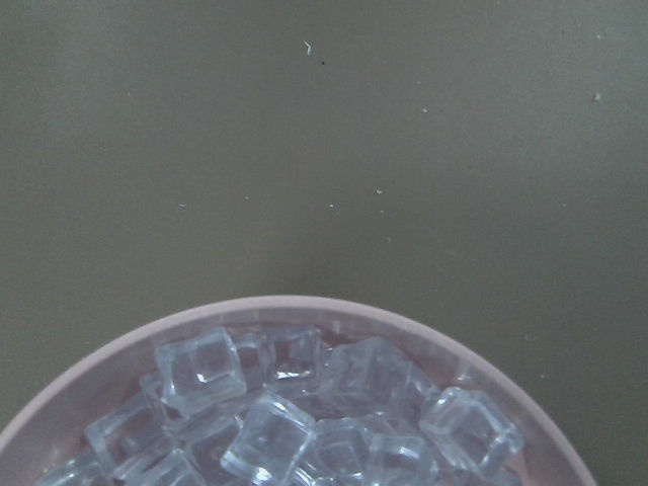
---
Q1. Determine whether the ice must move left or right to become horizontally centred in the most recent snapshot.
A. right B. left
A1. B

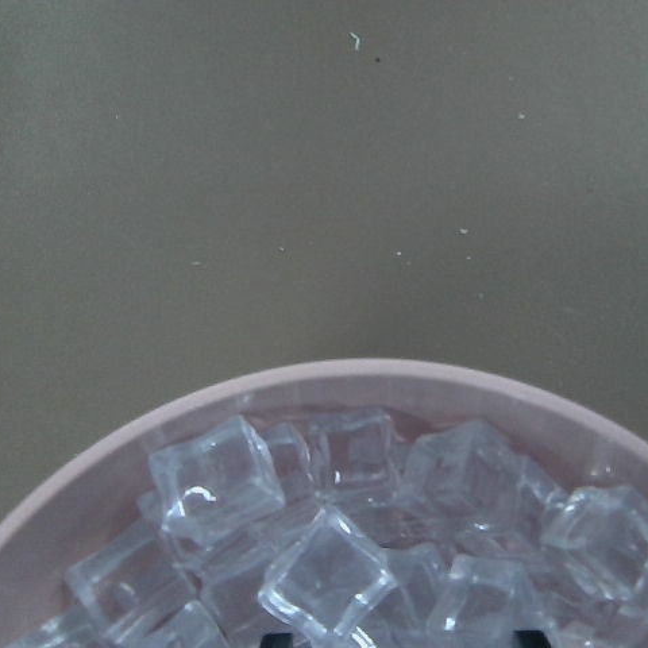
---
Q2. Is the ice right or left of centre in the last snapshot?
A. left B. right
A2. A

